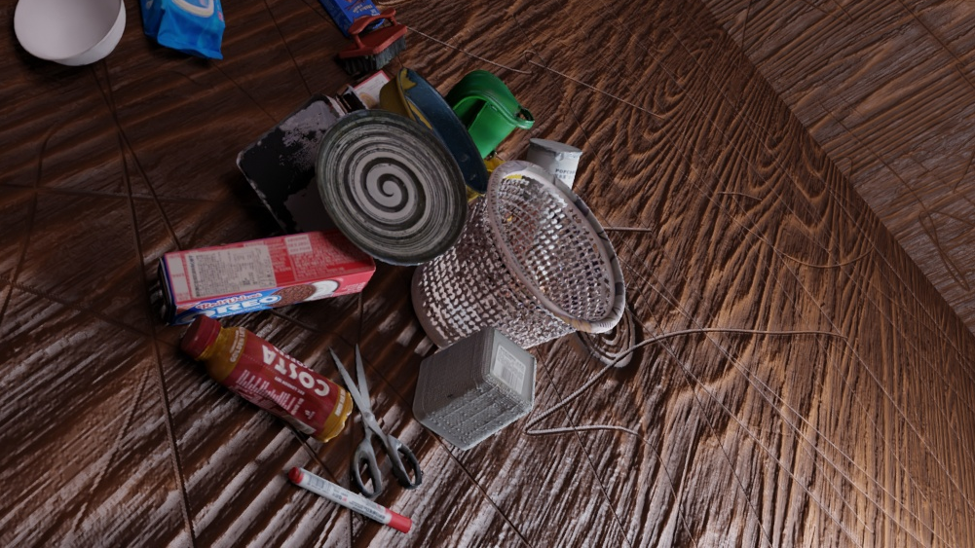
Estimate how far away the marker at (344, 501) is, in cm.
88.0
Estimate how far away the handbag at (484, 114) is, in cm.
131.7
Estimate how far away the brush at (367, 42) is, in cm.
130.8
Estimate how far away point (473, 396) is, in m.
0.970
